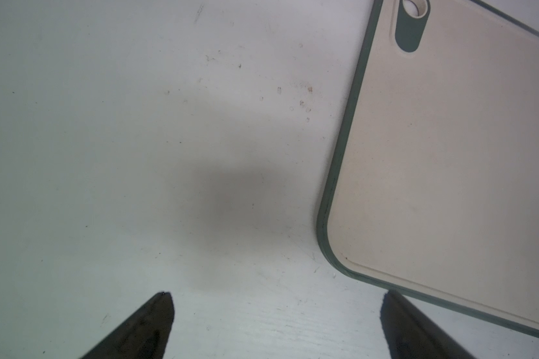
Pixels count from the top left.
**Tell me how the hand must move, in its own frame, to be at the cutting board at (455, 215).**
Move 15.7 centimetres right, 2.7 centimetres down and 9.7 centimetres forward.

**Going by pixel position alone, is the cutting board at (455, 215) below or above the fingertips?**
The cutting board at (455, 215) appears above the fingertips in the picture.

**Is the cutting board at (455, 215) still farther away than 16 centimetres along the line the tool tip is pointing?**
no

